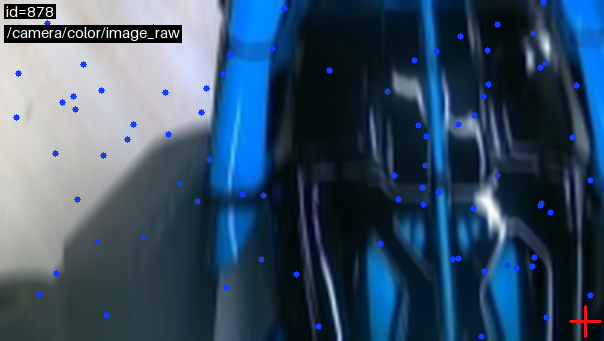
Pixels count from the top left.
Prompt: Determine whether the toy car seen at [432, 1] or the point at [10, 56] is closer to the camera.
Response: The toy car seen at [432, 1]

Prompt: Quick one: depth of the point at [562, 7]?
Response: 0.08 m

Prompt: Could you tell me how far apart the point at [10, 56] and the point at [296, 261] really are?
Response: 0.10 m

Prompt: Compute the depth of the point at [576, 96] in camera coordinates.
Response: 0.07 m

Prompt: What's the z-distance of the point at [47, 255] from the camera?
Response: 0.12 m

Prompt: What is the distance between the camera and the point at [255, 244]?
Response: 0.08 m

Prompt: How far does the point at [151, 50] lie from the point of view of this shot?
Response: 0.13 m

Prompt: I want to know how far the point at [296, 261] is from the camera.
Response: 0.07 m

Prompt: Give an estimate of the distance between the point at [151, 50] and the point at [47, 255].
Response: 0.04 m

